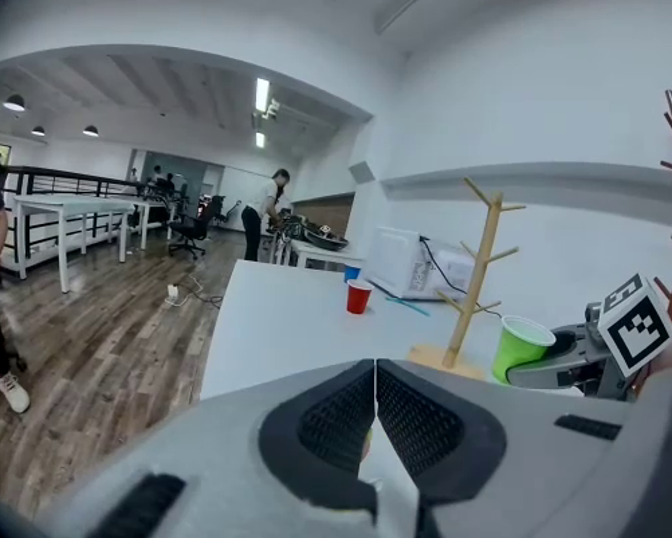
Q1. How far into the scene is the spot at pixel column 334, row 179, counting from the camera?
A. 1856 mm
B. 3068 mm
A1. B

Q2. What's the distance between the spot at pixel column 427, row 392 and the spot at pixel column 301, row 337?
A. 332 mm
B. 109 mm
C. 190 mm
D. 62 mm
A2. A

Q3. Depth reading at the spot at pixel column 301, row 337?
A. 375 mm
B. 798 mm
C. 1165 mm
D. 547 mm
A3. A

Q4. Measure how much further back the spot at pixel column 264, row 239 is relative to the spot at pixel column 297, row 274.
A. 7187 mm
B. 4744 mm
A4. B

Q5. What's the distance between the spot at pixel column 297, row 274 and the spot at pixel column 264, row 239?
A. 8848 mm
B. 5142 mm
A5. B

Q6. Camera distance of the spot at pixel column 396, row 341?
A. 421 mm
B. 819 mm
A6. A

Q7. What's the distance from my viewpoint to the spot at pixel column 419, row 435?
A. 66 mm
B. 119 mm
A7. A

